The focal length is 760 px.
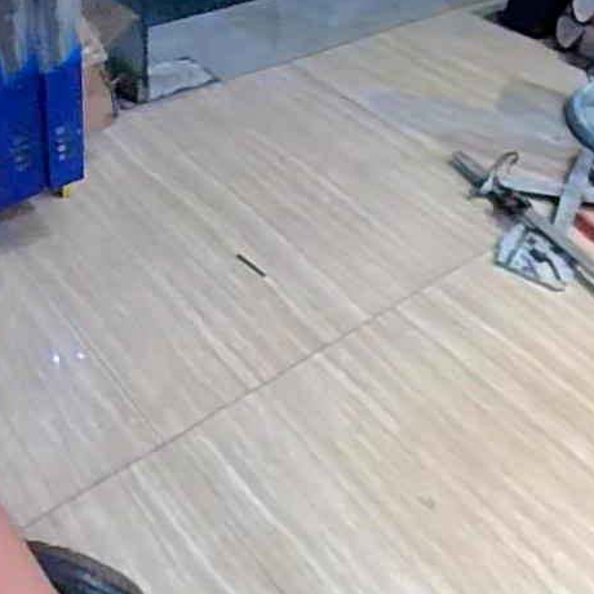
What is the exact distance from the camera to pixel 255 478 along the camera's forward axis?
96.6 cm

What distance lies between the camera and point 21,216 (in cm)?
120.6

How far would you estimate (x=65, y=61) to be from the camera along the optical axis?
3.189 ft

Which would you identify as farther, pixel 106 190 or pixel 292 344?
pixel 106 190

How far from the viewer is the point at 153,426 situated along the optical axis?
98.4cm

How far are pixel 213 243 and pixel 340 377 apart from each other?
0.304 meters

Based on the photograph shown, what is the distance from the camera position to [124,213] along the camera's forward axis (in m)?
1.251

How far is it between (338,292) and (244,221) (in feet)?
0.664

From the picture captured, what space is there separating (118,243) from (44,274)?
0.134m

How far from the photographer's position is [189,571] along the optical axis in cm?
87.5

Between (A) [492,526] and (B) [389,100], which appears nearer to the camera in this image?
(A) [492,526]

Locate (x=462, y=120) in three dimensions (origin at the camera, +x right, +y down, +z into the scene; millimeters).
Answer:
(351, -381, 1646)

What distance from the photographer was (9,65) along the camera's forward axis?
913 millimetres

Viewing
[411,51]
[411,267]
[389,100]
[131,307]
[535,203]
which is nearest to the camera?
[131,307]

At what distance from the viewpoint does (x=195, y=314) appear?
1.124 m

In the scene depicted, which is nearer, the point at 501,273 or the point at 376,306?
the point at 376,306

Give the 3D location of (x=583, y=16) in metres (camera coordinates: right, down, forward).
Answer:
(0.749, -0.746, 2.024)

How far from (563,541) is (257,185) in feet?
2.304

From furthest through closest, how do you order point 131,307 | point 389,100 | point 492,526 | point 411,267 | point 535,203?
point 389,100
point 535,203
point 411,267
point 131,307
point 492,526

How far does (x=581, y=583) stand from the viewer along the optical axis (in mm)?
948

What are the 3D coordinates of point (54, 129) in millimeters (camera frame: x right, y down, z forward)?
(-341, -234, 1024)

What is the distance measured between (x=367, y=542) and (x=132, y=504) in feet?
0.893

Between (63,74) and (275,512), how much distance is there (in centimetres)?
61.9
